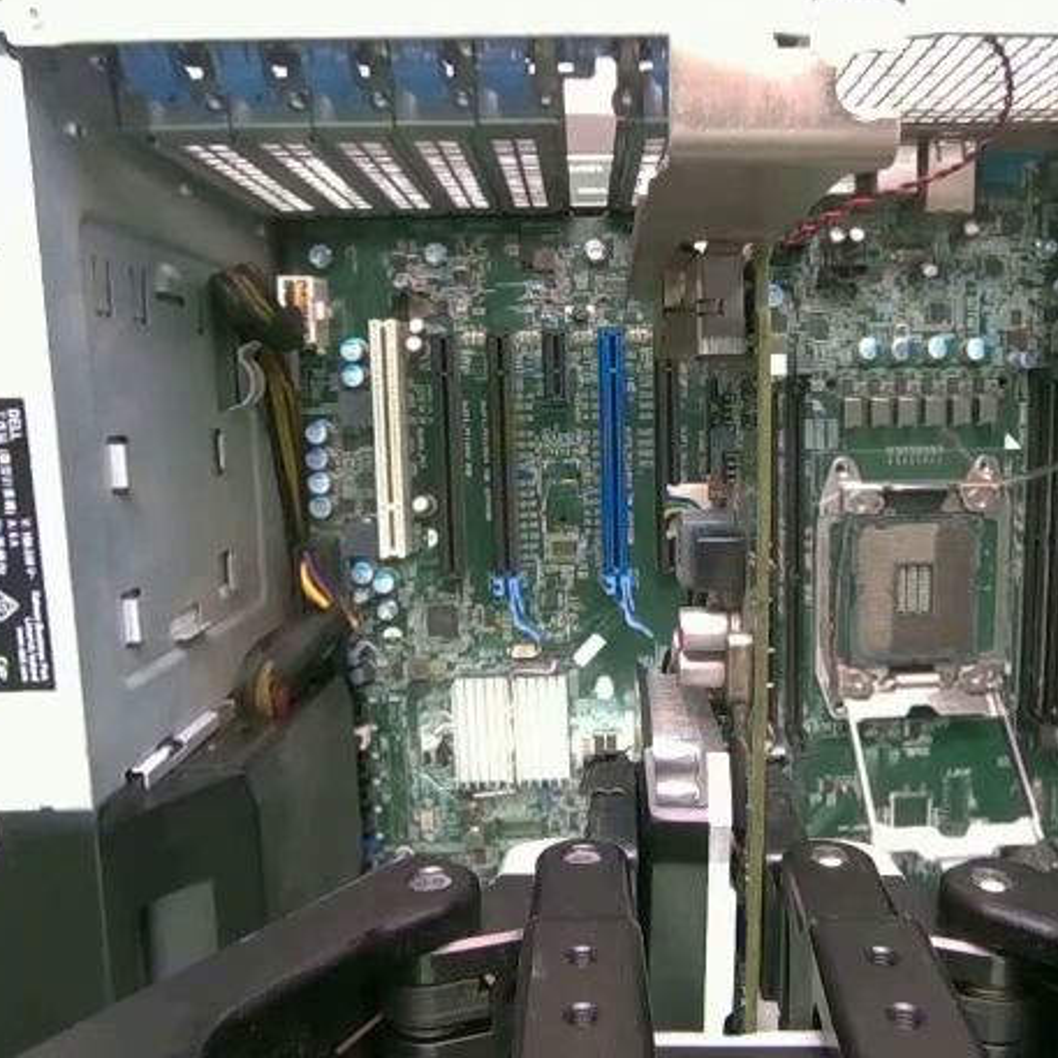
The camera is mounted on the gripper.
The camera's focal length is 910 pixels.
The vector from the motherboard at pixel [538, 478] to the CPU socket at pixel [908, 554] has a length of 145 mm.
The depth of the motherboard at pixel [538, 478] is 343 mm.
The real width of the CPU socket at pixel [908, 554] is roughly 77 mm.
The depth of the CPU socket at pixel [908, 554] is 351 mm.
